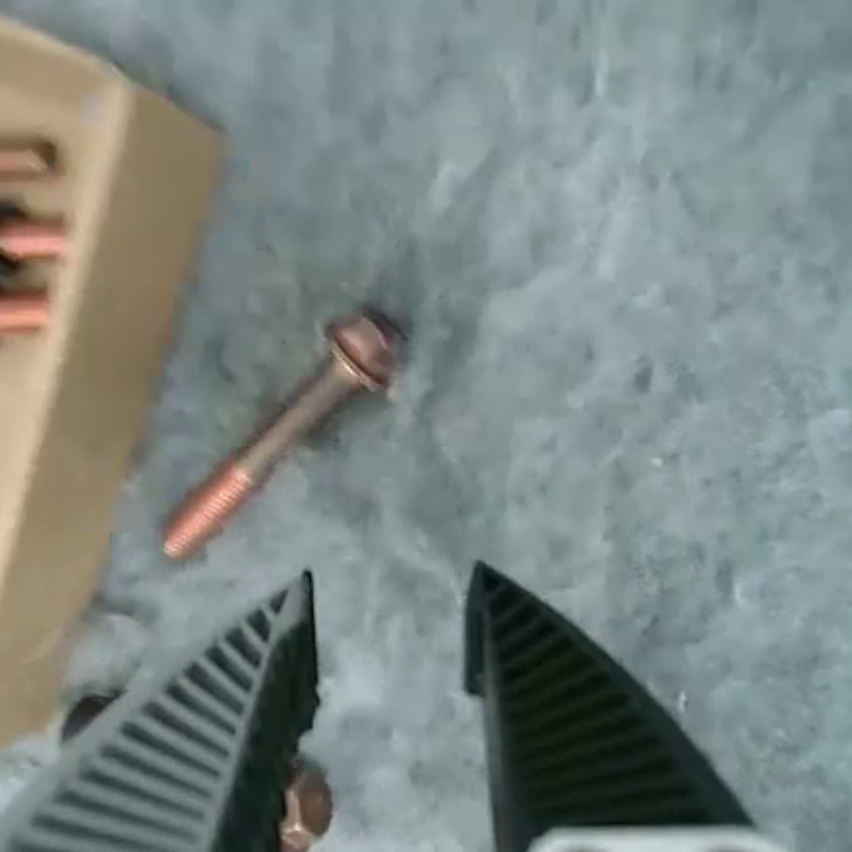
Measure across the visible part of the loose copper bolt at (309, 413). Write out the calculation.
Actual size ≈ 7.0 cm
Edge pixels: (189, 555), (388, 321)
Apparent size = sqrt((388 - 189)^2 + (555 - 321)^2) = 307 px
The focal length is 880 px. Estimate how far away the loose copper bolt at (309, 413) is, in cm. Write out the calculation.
Distance = focal length * actual size / apparent size = 880 * 7.0 / 307 = 20.1 cm
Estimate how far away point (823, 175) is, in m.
0.162
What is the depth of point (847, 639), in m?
0.169
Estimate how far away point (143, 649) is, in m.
0.210
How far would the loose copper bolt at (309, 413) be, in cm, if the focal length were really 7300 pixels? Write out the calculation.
Distance = focal length * actual size / apparent size = 7300 * 7.0 / 307 = 166.4 cm
